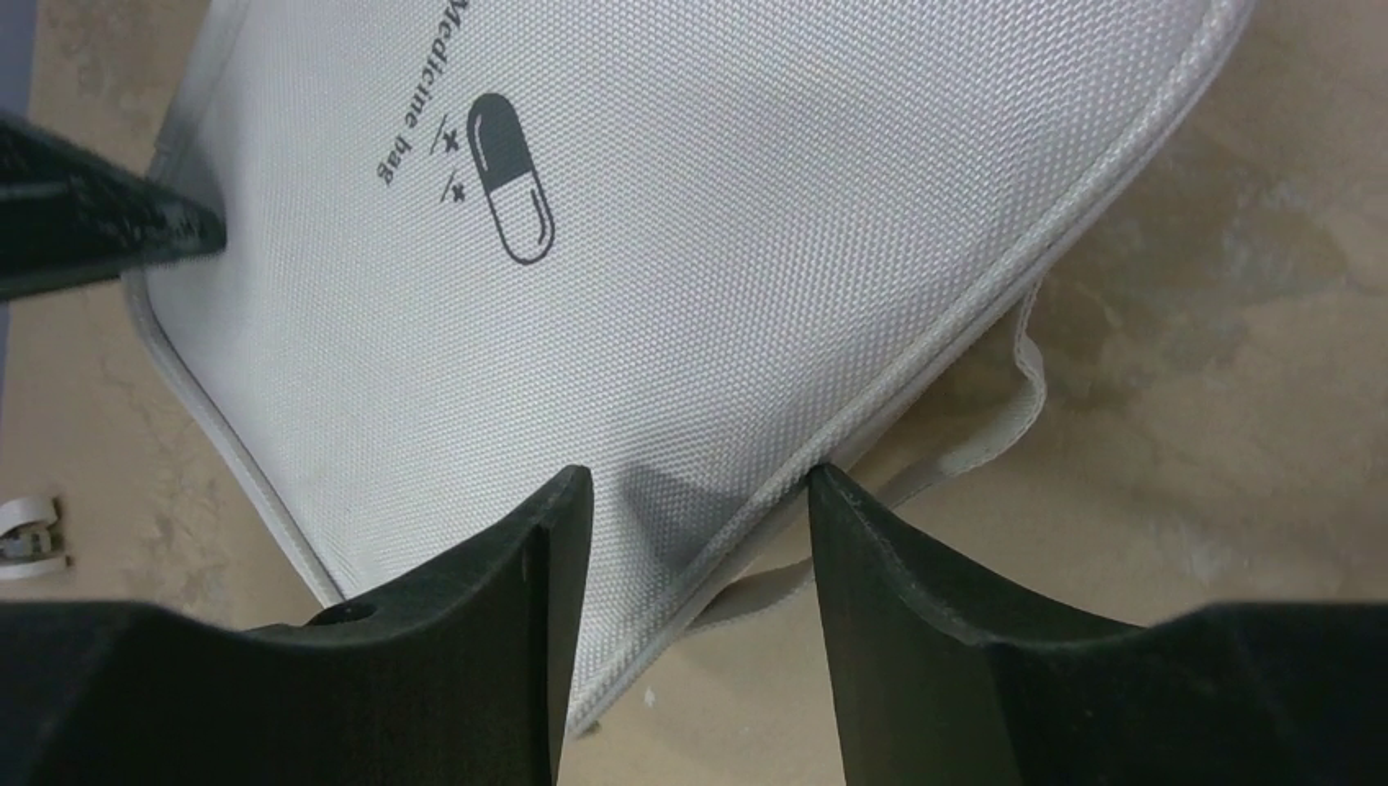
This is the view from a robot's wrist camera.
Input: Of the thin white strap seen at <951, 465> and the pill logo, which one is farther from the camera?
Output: The thin white strap.
